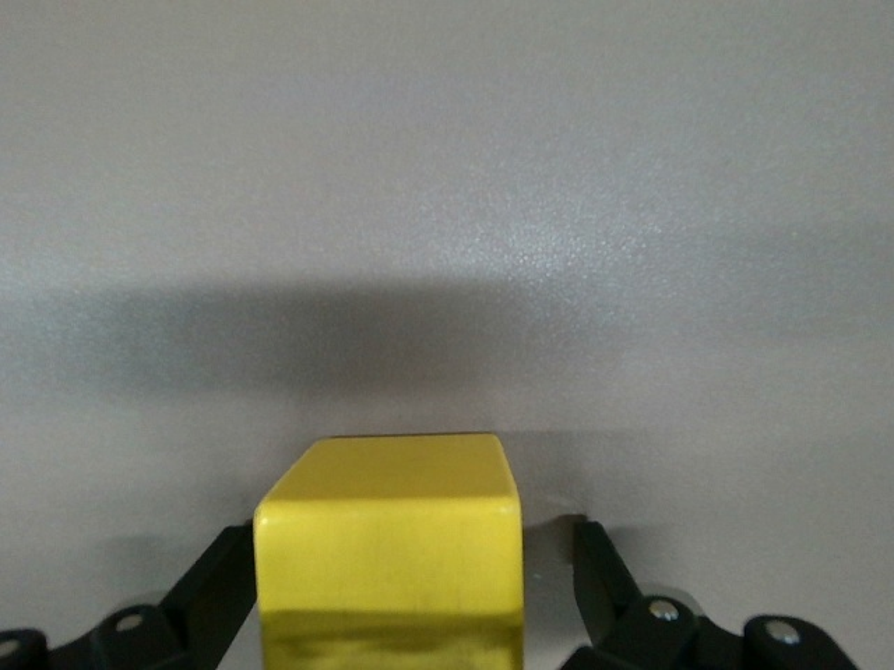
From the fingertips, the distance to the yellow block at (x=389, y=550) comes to 6.6 cm.
